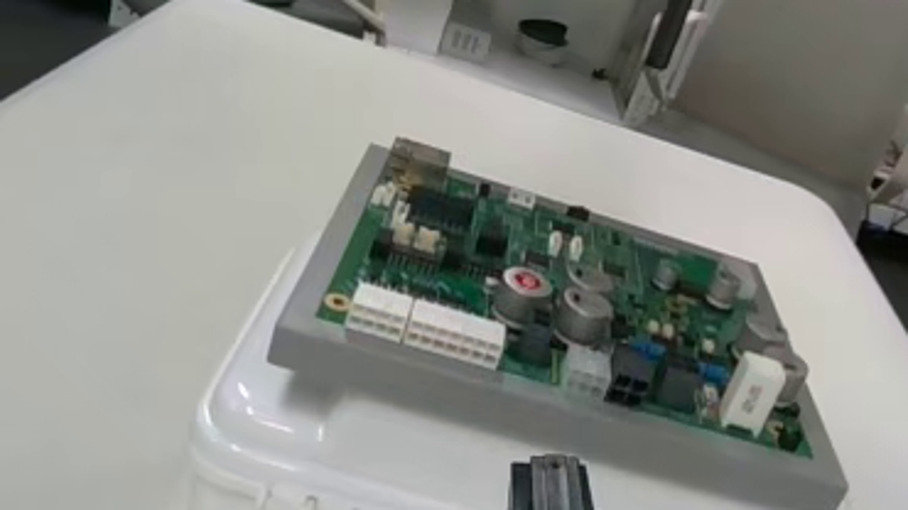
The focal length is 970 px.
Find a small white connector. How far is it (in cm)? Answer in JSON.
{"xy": [369, 310], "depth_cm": 30.9}
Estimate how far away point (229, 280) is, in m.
0.573
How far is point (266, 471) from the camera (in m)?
0.318
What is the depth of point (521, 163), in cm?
90.1
